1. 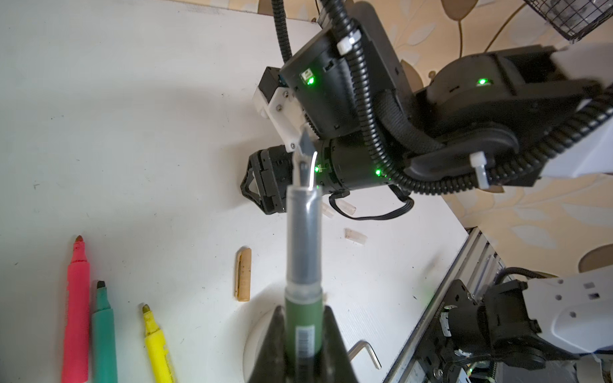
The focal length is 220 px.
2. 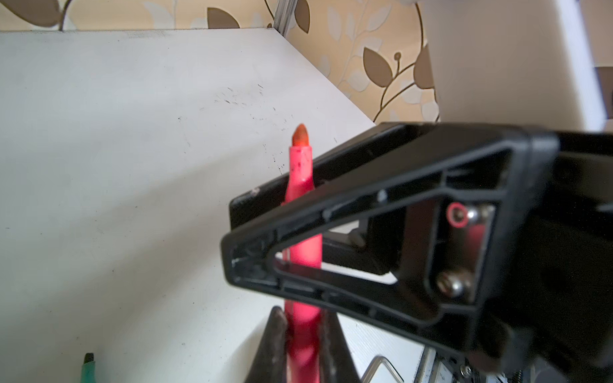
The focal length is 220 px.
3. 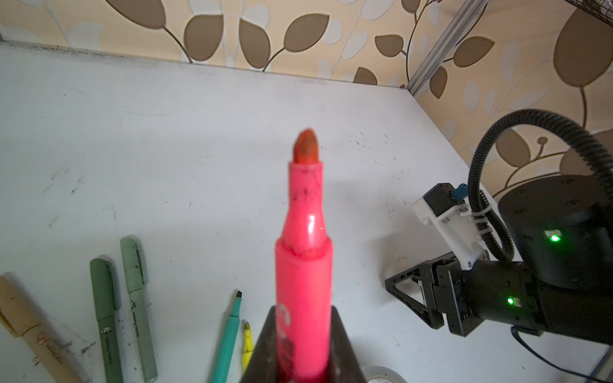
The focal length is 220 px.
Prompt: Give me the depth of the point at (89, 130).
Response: About 30.9 centimetres.

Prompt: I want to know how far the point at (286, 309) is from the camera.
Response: About 5.7 centimetres.

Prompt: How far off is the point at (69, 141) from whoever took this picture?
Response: About 29.1 centimetres.

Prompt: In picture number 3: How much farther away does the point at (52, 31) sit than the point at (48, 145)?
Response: About 9.3 centimetres.

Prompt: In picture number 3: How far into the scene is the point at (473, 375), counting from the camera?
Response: About 30.2 centimetres.

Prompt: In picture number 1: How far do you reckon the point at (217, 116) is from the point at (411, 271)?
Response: About 42.3 centimetres.

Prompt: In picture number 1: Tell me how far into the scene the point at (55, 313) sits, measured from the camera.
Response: About 19.0 centimetres.

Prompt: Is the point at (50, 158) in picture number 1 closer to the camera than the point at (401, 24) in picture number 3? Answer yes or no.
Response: Yes.

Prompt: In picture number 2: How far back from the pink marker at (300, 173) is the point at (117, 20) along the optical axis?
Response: About 34.0 centimetres.

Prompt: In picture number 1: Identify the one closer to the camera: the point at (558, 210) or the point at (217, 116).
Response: The point at (217, 116).

